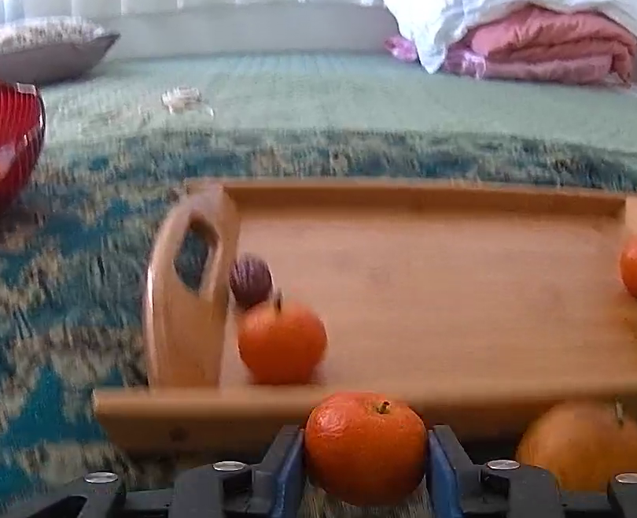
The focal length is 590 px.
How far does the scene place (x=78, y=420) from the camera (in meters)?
0.220

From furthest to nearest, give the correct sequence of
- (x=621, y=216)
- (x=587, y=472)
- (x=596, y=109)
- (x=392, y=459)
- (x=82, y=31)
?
1. (x=82, y=31)
2. (x=596, y=109)
3. (x=621, y=216)
4. (x=587, y=472)
5. (x=392, y=459)

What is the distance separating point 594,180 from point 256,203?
0.343 m

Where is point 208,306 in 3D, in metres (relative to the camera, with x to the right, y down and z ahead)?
(-0.053, 0.022, 0.281)

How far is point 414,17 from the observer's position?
1.407m

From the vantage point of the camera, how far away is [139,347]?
0.882 ft

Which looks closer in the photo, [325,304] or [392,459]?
[392,459]

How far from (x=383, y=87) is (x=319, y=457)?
100.4cm

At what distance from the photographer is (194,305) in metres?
0.269

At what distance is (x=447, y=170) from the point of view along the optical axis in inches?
21.68

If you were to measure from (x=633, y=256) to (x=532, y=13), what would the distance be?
121.7cm

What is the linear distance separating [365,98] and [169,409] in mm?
840

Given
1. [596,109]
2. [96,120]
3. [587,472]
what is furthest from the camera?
[596,109]

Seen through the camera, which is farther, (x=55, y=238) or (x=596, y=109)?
(x=596, y=109)

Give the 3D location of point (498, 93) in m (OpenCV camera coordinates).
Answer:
(0.351, -0.334, 1.100)

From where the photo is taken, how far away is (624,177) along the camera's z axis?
0.544 metres

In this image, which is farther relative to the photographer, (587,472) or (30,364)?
(30,364)

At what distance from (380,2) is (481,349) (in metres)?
1.537

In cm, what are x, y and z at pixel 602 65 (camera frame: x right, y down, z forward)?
(72.6, -51.8, 134.8)

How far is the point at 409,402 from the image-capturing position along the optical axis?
0.204 m

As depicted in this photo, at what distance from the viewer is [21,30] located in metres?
1.164

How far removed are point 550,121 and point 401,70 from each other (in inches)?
21.11

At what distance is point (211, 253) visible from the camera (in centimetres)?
33.9
